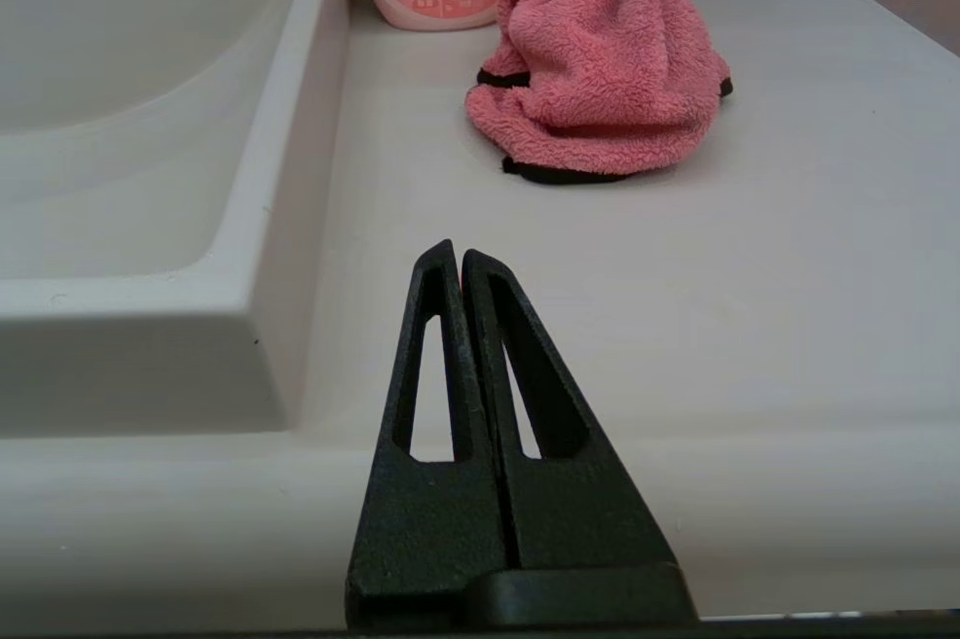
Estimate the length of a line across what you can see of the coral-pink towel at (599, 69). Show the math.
Actual size ≈ 12.1 cm
Edge pixels: (489, 141), (695, 8)
Size in the image = √((695 - 489)² + (141 - 8)²) = 245 px
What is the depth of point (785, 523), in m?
0.192
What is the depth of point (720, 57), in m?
0.377
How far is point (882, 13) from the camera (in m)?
0.413
